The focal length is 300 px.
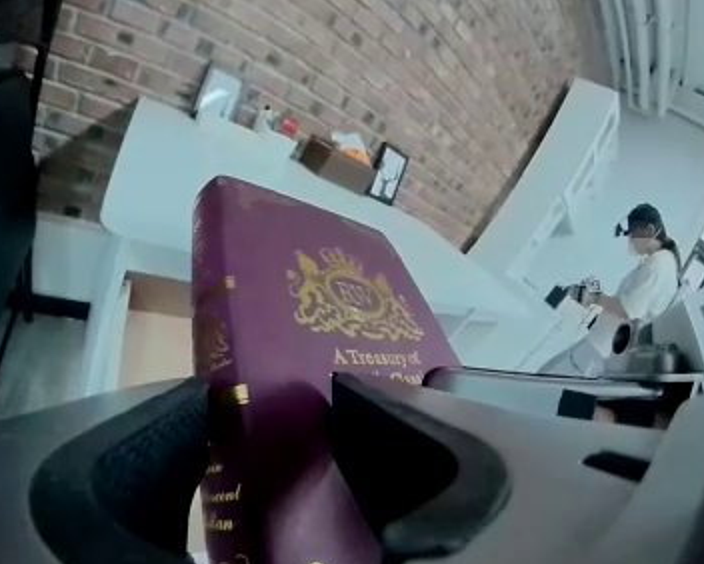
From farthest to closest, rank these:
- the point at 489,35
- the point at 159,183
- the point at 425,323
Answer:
1. the point at 489,35
2. the point at 159,183
3. the point at 425,323

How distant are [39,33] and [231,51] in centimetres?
42.4

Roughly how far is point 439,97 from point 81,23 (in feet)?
3.636

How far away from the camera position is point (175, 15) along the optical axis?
418 mm

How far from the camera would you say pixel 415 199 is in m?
1.269

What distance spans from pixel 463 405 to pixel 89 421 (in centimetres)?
9.2

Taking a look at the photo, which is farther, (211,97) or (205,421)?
(211,97)

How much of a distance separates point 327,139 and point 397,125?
0.277m

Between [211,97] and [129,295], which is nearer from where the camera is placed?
[129,295]

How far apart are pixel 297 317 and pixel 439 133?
3.924 feet

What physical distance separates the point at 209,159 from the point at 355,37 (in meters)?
0.618

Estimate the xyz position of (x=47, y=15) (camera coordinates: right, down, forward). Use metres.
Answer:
(-0.476, -0.430, 0.208)

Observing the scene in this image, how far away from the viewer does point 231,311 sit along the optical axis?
0.340 feet

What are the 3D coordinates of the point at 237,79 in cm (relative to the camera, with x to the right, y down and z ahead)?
(-25.6, -48.6, 58.5)

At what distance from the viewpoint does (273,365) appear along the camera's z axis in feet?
0.347

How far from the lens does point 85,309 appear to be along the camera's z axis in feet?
2.299

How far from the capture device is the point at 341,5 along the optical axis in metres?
0.602

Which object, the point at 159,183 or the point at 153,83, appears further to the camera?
the point at 153,83

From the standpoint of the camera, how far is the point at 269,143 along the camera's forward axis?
0.645 metres

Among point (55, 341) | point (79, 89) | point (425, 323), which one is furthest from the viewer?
point (55, 341)

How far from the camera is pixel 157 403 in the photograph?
0.217 ft

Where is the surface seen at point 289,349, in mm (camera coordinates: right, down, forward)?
(-23, 25, 112)

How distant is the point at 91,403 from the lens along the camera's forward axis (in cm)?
5.7
